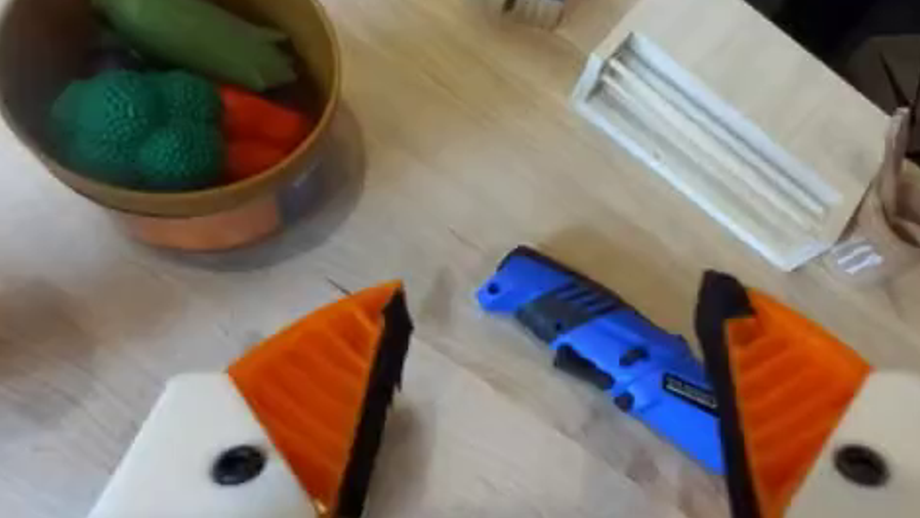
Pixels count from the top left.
Distance from the screwdriver near (x=614, y=352) to the pale wooden rack near (x=745, y=116)? Tell me briefly.
Around 19 cm.
Before I do anything, I need to know how wide the pale wooden rack near (x=745, y=116) is. Tell me briefly.
Looks like 14 cm.
I want the one farther from the camera, the screwdriver near (x=614, y=352) or the pale wooden rack near (x=745, y=116). Tell me briefly.
Looks like the pale wooden rack.
Okay, and how long is the pale wooden rack near (x=745, y=116)? Tell me briefly.
I'd put the pale wooden rack near (x=745, y=116) at 20 cm.
